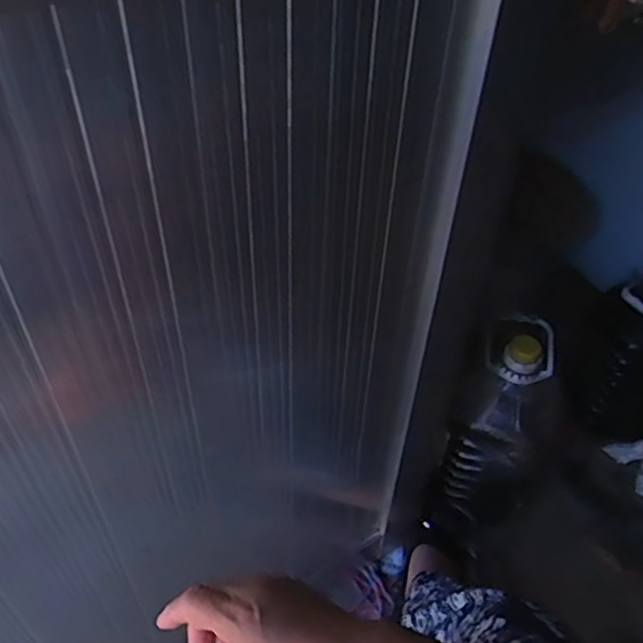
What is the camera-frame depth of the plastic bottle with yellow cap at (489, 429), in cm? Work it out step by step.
Edges: (526, 314), (468, 519)
Actual size across the view ≈ 29.2 cm
Apparent size = √((526 − 468)² + (519 − 314)²) = 213 px
Focal length ≈ 650 px
Depth = focal length × actual size / apparent size = 650 × 29.2 / 213 = 89.1 cm
